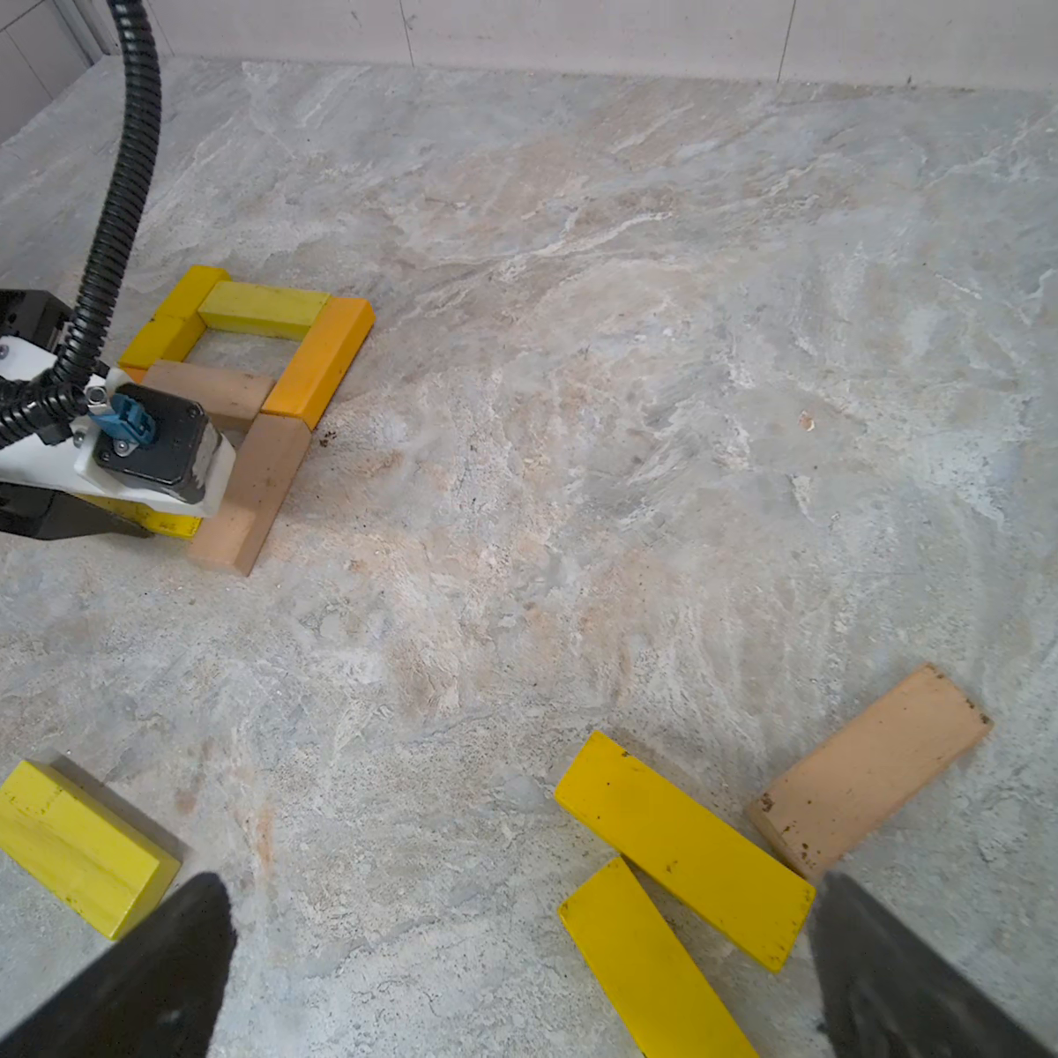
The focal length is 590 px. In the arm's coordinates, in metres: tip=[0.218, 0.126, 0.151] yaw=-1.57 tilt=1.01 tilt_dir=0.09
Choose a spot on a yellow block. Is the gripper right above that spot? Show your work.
Yellow block: pixel (638, 813)
Where the gripper would land: (564, 923)
Offset right in the picture ≈ 0.028 m
Offset up in the picture ≈ 0.033 m
Picture right, in the arm's axes = (cos(yaw), sin(yaw)) = (cos(-1.57), sin(-1.57)) = (0.001, -1.000)
Picture up, in the arm's axes = (-sin(yaw), cos(yaw)) = (1.000, 0.001)
Move = offset right · picture right + offset up · picture up = 0.028 · (0.001, -1.000) + 0.033 · (1.000, 0.001) = (0.033, -0.028) m
Goal = tip + move = (0.218, 0.126) + (0.033, -0.028) = (0.251, 0.098) m
Distance to move = √(0.033² + (-0.028)²) = 0.043 m
Lined up (within 0.02 m)? 0.043 ≥ 0.02, so no
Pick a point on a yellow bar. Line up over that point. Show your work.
Yellow bar: pixel (680, 1023)
Where the gripper would land: (564, 923)
Offset right in the picture ≈ 0.036 m
Offset up in the picture ≈ -0.026 m
Picture right, in the arm's axes = (cos(yaw), sin(yaw)) = (cos(-1.57), sin(-1.57)) = (0.001, -1.000)
Picture up, in the arm's axes = (-sin(yaw), cos(yaw)) = (1.000, 0.001)
Move = offset right · picture right + offset up · picture up = 0.036 · (0.001, -1.000) + (-0.026) · (1.000, 0.001) = (-0.026, -0.036) m
Goal = tip + move = (0.218, 0.126) + (-0.026, -0.036) = (0.192, 0.090) m
Distance to move = √((-0.026)² + (-0.036)²) = 0.044 m
Lined up before moving (within 0.02 m)? 0.044 ≥ 0.02, so no
